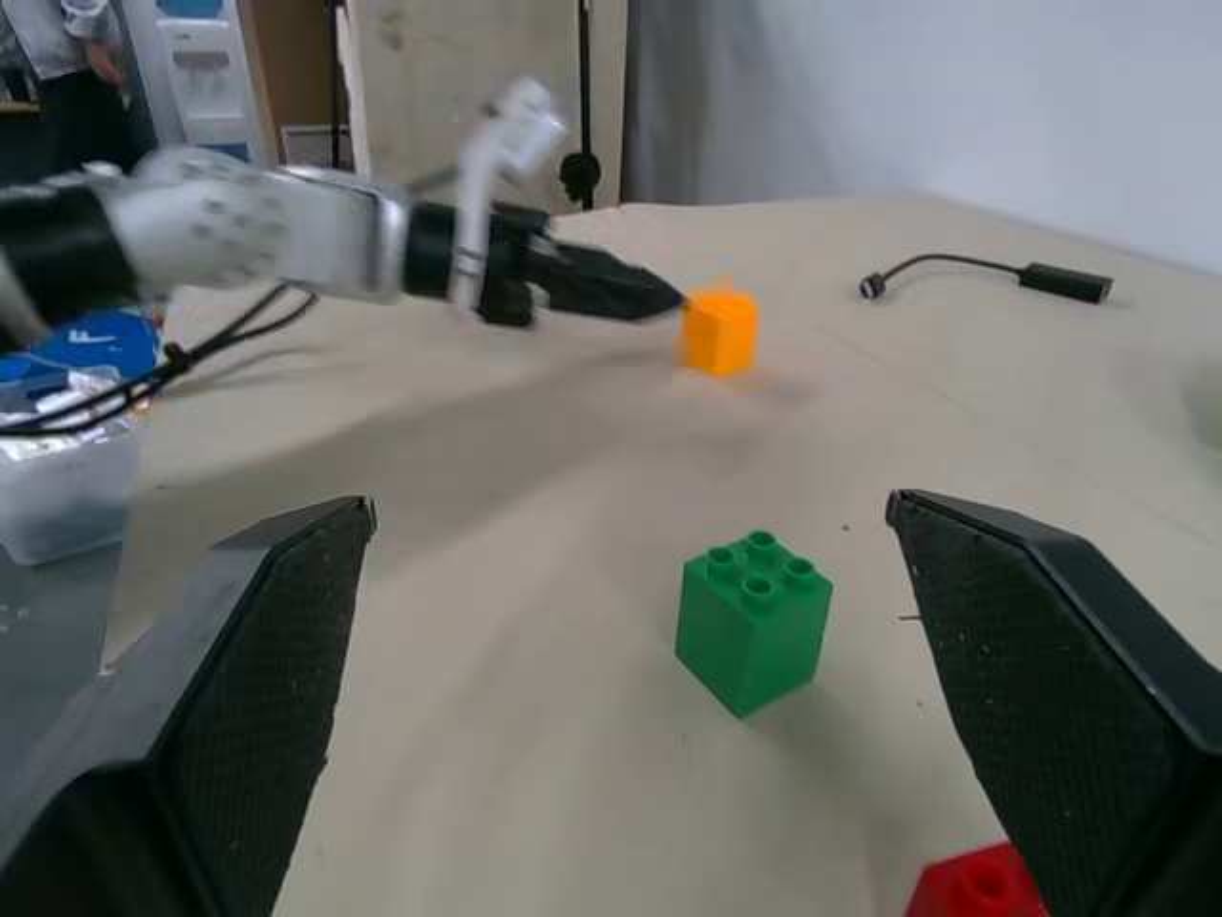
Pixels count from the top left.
The real width of the green cube is roughly 5.3 cm.
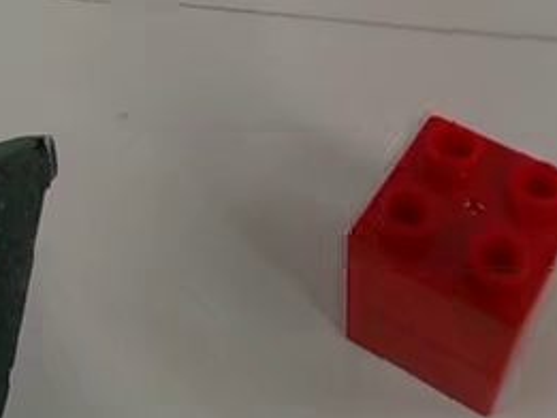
The real width of the red cube is roughly 3.2 cm.
